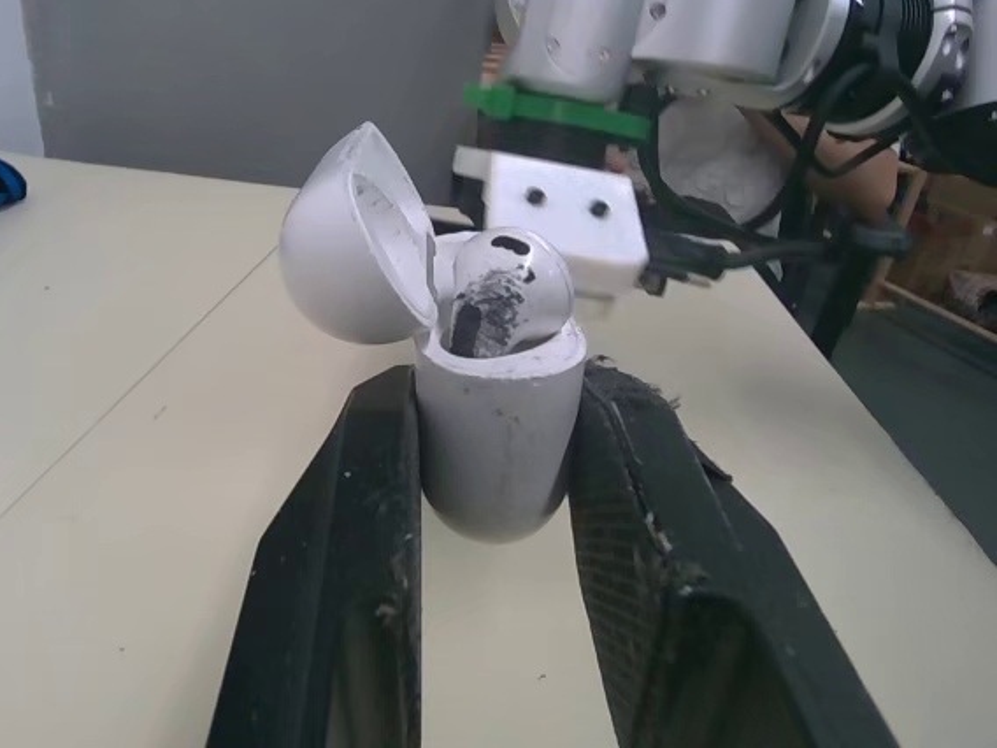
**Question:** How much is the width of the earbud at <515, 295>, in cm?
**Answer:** 1.4cm

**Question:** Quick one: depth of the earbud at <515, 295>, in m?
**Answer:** 0.081m

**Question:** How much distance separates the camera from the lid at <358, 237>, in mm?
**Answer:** 79mm

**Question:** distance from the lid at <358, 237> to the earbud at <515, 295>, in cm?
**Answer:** 1.9cm

